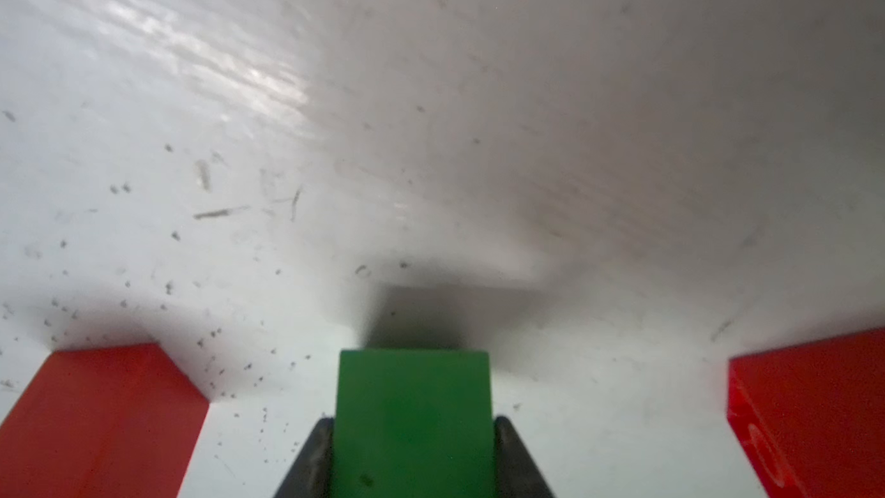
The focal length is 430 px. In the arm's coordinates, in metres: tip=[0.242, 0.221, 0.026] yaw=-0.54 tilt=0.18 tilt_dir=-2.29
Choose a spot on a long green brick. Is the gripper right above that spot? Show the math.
Long green brick: at (414, 490)
Going straight down, the gripper lands at: (415, 439)
Offset right in the image ≈ 0.000 m
Offset up in the image ≈ 0.007 m, ignoring height (the point only appears below the landing spot because of the viewpoint)
Image right, in the arm's axes = (cos(yaw), sin(yaw)) = (cos(-0.54), sin(-0.54)) = (0.858, -0.514)
Image up, in the arm's axes = (-sin(yaw), cos(yaw)) = (0.514, 0.858)
Move = offset right × image right + offset up × image up = 0.000 × (0.858, -0.514) + 0.007 × (0.514, 0.858) = (0.004, 0.006) m
Goal = tip + move = (0.242, 0.221) + (0.004, 0.006) = (0.246, 0.227) m
Length of the move = √(0.004² + 0.006²) = 0.007 m
Lined up (within 0.02 m)? 0.007 < 0.02, so yes
